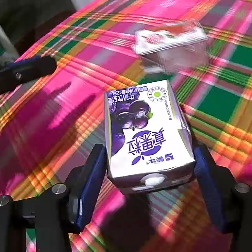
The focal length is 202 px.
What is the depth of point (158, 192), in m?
0.139
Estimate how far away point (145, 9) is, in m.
0.355
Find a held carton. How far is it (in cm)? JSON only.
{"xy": [149, 136], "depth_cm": 12.4}
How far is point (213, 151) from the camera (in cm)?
14.9
